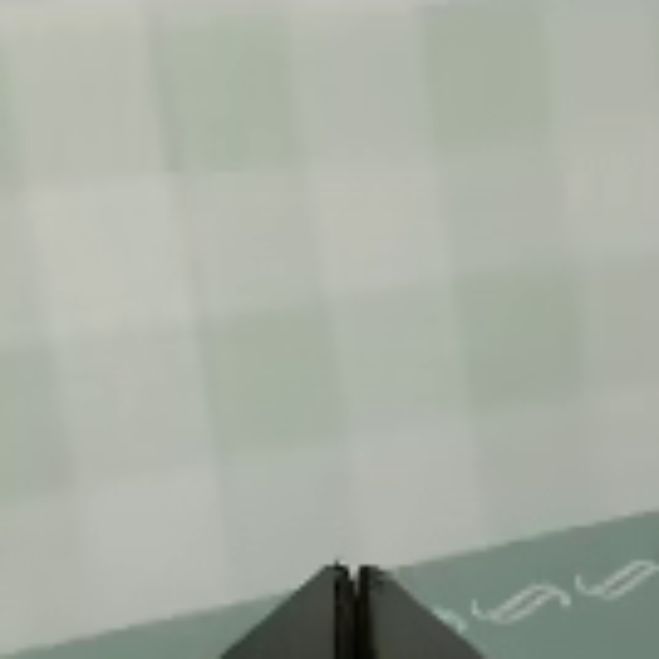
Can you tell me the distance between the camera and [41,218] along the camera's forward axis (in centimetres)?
32.0

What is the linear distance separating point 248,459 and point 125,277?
6.1 centimetres

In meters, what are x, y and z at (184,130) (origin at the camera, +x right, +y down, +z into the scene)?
(-0.040, -0.054, 0.330)

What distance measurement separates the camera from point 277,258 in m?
0.34

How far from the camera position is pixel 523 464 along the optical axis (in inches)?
13.90

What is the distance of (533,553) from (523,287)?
0.08 m

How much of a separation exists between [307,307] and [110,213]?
6.0 centimetres

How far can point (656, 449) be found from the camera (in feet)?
1.20

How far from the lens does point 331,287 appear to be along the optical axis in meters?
0.34

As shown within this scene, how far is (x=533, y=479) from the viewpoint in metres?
0.35

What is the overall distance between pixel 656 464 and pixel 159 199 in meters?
0.17

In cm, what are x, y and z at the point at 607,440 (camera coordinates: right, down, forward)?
(8.6, 3.4, 36.0)

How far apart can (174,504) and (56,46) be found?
126 millimetres

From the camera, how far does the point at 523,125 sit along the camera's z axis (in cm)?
35.6

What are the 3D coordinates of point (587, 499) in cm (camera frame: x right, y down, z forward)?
(7.9, 5.2, 35.8)

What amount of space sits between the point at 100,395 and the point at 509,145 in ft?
0.46

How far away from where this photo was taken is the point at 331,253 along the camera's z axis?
1.116 ft

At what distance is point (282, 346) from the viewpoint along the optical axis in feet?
1.10
